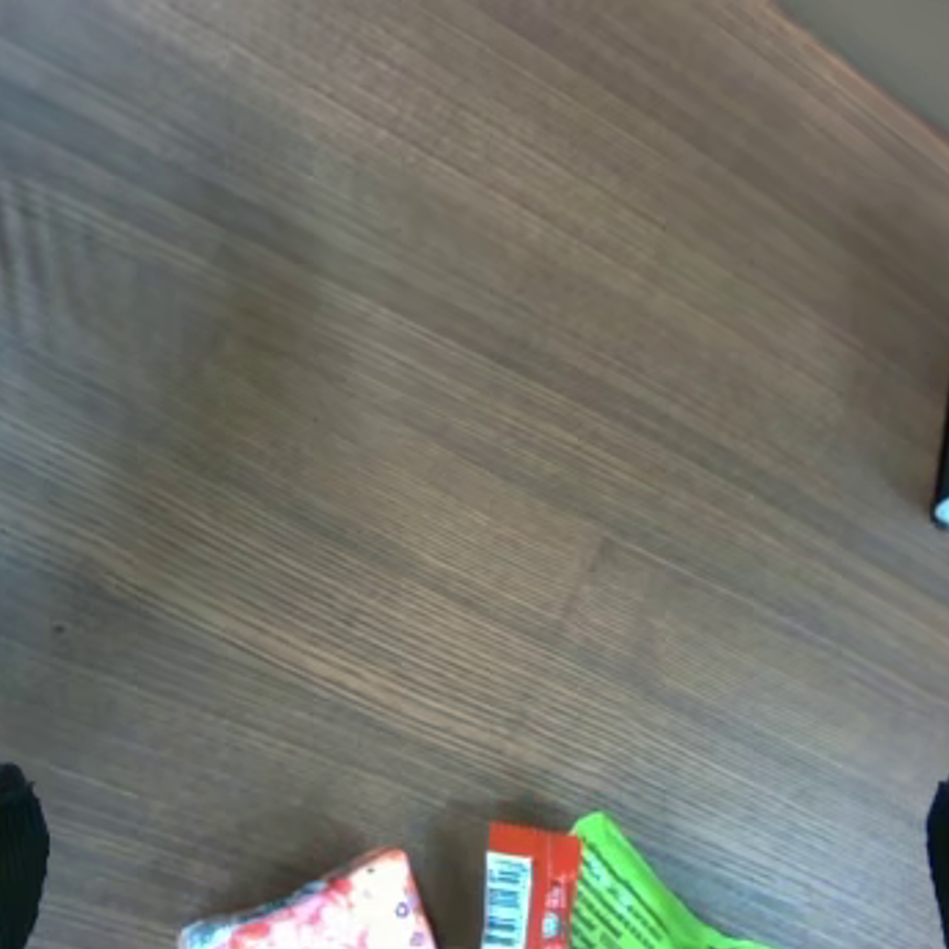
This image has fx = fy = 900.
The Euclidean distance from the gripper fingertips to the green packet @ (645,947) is 267 mm.
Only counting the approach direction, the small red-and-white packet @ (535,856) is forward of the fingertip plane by 153 mm.
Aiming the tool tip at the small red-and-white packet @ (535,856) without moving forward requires 16 mm right and 176 mm down.
